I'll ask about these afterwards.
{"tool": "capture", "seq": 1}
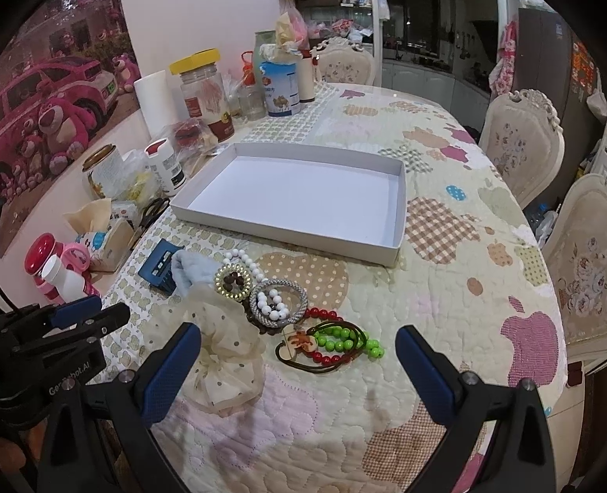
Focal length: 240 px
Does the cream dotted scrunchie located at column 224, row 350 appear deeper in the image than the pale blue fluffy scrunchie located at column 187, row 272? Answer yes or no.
No
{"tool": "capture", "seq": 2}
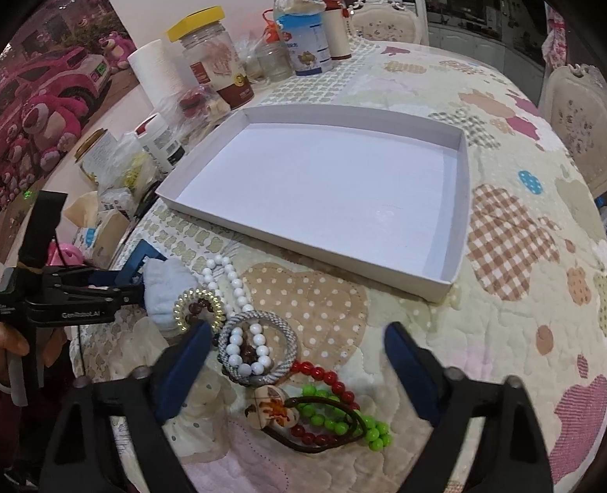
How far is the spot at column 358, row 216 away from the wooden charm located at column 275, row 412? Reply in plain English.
About 17.3cm apart.
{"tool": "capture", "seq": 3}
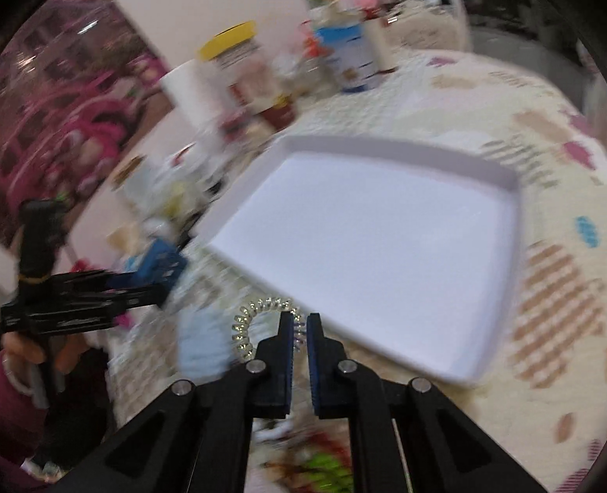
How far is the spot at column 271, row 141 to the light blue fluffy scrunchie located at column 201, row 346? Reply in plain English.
I'd say 38.5cm.
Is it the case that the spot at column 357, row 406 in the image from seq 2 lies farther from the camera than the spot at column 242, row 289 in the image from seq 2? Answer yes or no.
No
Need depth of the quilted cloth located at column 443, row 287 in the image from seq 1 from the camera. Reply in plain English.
I'd estimate 24.8cm.
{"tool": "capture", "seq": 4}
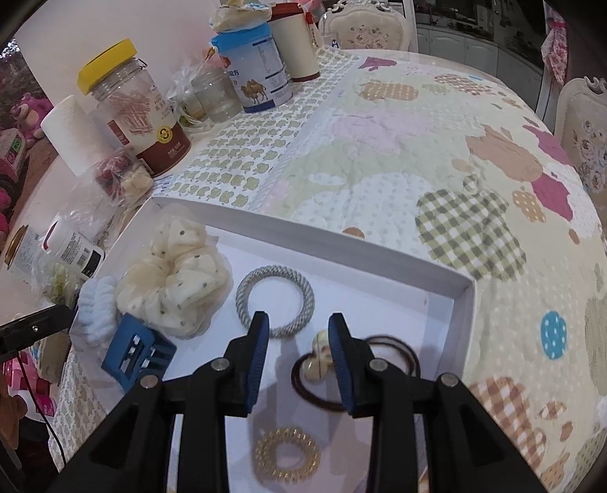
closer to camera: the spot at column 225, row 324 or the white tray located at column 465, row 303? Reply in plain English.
The white tray located at column 465, row 303 is closest.
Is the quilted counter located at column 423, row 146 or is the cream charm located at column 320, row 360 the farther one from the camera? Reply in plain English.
I'd go with the quilted counter.
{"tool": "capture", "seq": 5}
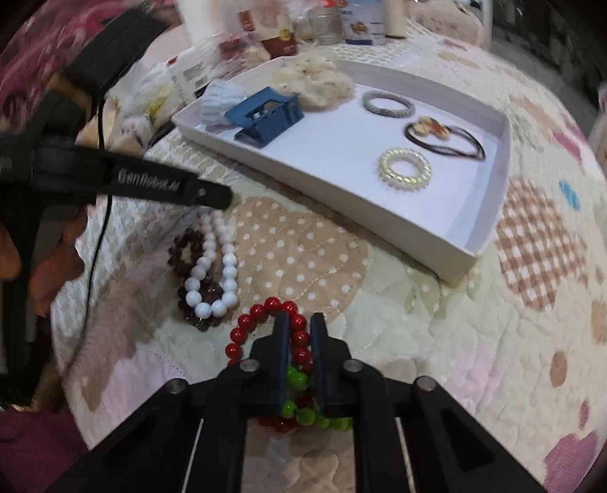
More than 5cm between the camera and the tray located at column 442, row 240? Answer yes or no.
Yes
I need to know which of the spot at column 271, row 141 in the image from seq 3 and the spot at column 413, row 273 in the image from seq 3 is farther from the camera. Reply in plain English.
The spot at column 271, row 141 in the image from seq 3 lies farther out.
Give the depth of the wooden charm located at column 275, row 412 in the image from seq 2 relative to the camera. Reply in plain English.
12.8cm from the camera.
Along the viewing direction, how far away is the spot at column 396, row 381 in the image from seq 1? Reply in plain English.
Depth: 18.8cm.
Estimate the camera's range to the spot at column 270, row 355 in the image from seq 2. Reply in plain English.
Its depth is about 16.6cm.
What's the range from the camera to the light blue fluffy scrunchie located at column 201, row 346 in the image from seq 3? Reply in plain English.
Approximately 17.6cm.
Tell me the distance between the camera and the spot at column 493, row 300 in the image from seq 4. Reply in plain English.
It's about 13.5cm away.
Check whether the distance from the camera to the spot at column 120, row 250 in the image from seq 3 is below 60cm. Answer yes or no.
Yes
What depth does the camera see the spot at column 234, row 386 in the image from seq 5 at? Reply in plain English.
The camera is 6.3cm from the spot at column 234, row 386 in the image from seq 5.
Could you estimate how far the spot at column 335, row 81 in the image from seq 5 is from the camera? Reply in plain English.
It's roughly 20.9cm from the lens.
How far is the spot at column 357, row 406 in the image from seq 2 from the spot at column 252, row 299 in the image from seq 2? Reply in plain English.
Close to 12.0cm.
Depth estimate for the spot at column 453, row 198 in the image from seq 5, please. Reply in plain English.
The camera is 14.9cm from the spot at column 453, row 198 in the image from seq 5.
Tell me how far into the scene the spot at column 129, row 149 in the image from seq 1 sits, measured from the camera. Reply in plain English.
Somewhere near 41.9cm.
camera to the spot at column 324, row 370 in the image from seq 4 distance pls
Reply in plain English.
Roughly 13.5cm.
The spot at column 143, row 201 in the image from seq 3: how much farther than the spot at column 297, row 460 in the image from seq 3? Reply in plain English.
That's about 22.3cm.
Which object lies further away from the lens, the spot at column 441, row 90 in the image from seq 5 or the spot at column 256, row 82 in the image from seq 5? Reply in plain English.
Probably the spot at column 256, row 82 in the image from seq 5.
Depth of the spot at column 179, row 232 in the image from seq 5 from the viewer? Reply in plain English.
It's 18.2cm away.
